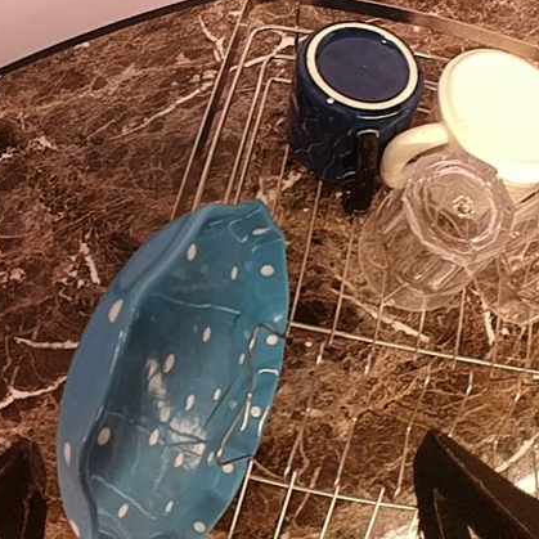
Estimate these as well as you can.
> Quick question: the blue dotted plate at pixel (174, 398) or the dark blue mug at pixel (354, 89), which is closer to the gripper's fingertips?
the blue dotted plate
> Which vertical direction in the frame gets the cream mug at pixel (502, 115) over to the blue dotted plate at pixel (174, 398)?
down
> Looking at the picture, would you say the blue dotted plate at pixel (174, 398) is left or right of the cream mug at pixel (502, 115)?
left
